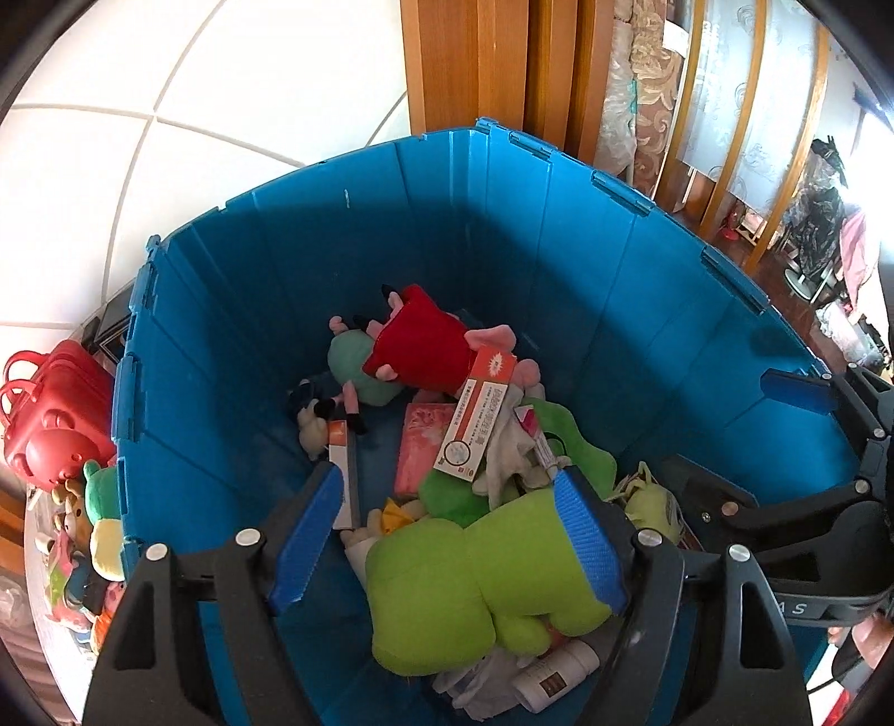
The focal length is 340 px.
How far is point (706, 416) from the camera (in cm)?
23.2
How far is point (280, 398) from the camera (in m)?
0.420
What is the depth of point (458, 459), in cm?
32.5
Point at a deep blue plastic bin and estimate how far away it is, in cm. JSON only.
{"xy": [503, 235], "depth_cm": 38.4}
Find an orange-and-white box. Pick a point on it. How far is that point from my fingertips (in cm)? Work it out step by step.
Where the fingertips would meet: at (444, 467), depth ≈ 13.1 cm
Orange-and-white box: at (475, 419), depth ≈ 33.4 cm
Forward = object depth - fingertip depth = 33.4 - 13.1 = 20.3 cm
Right of the fingertips ≈ 3.0 cm
Down from the fingertips ≈ 0.6 cm
Total distance = sqrt(forward^2 + right^2 + down^2) = sqrt(20.3^2 + 3.0^2 + 0.6^2) = 20.5 cm
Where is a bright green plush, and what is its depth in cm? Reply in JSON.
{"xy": [481, 581], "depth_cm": 20.2}
